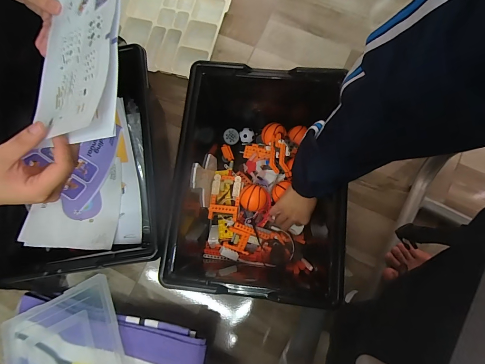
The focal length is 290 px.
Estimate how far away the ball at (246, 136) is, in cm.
76.0
